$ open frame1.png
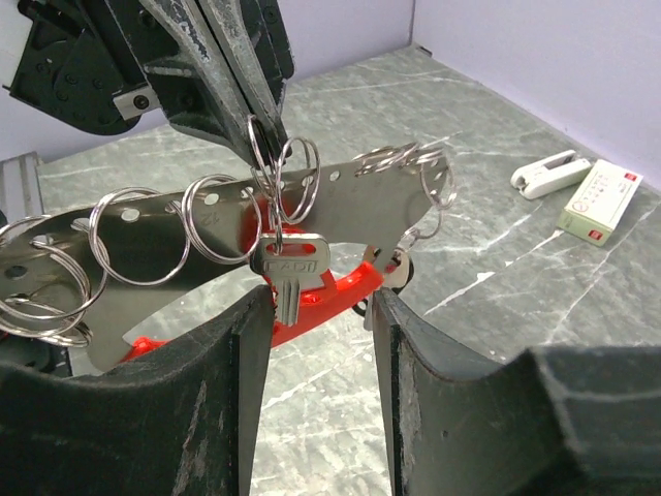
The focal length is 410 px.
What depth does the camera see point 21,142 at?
~60.1 centimetres
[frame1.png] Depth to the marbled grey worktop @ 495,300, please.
~43.2 centimetres
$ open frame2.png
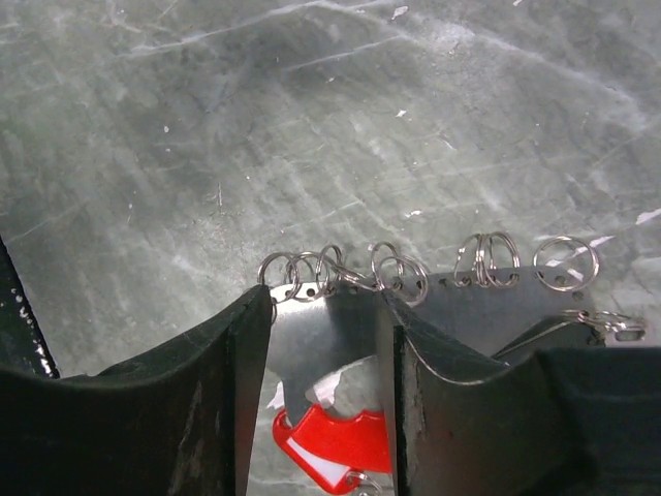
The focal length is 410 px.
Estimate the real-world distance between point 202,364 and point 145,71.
~19.3 centimetres
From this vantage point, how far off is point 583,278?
~17.3 centimetres
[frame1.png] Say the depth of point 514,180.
~52.9 centimetres
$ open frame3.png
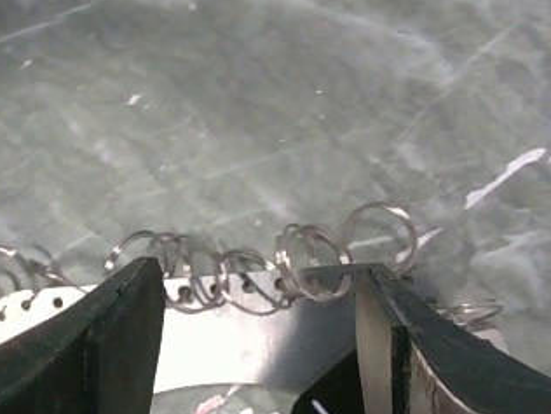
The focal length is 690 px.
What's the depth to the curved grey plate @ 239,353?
~21.4 centimetres
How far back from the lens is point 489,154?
~21.4 centimetres
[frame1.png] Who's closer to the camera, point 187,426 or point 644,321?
Point 187,426
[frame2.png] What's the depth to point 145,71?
~21.4 centimetres
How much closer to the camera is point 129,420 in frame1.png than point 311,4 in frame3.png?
16.9 centimetres
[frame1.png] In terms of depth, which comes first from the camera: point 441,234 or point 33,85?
Point 33,85
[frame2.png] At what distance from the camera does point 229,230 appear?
~20.3 centimetres
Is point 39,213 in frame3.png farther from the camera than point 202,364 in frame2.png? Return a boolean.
True
